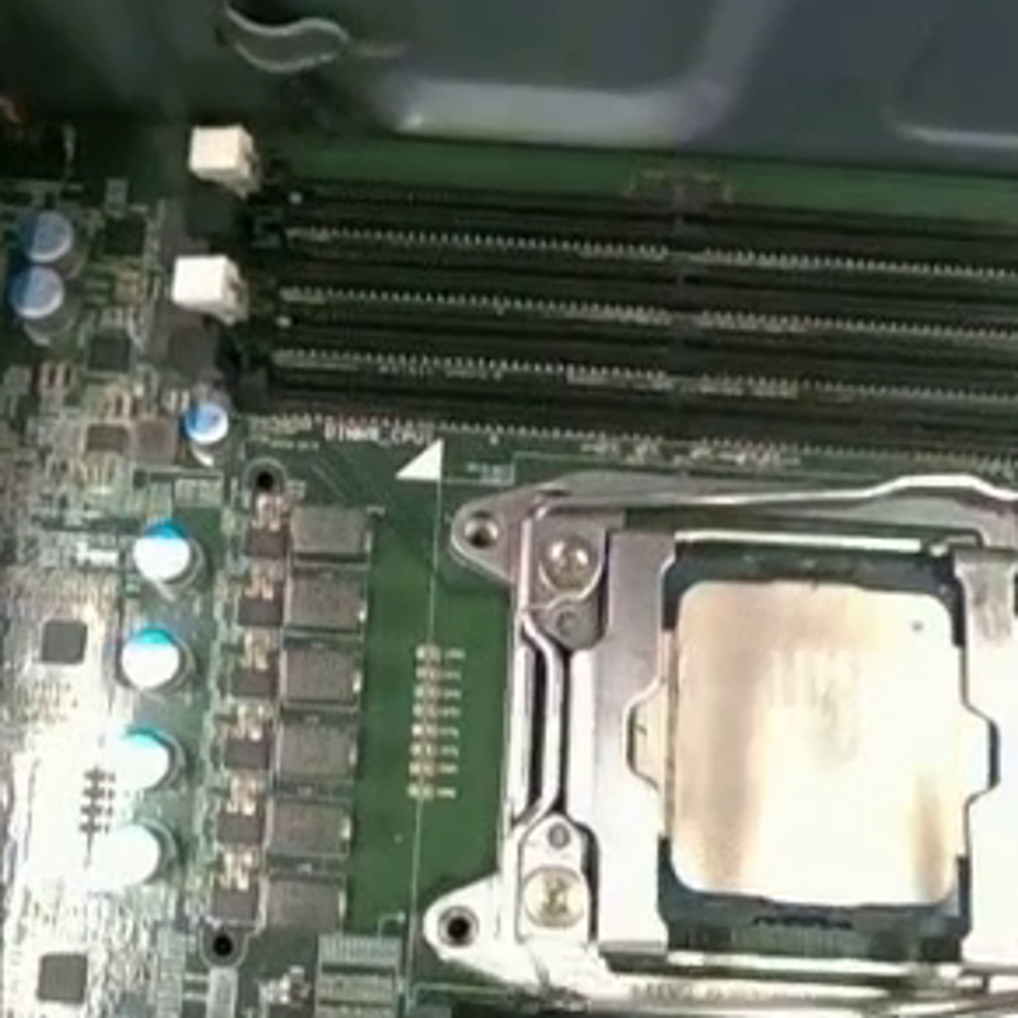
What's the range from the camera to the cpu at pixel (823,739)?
19.2 cm, roughly.

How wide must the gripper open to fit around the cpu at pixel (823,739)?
It's about 4.5 cm across.

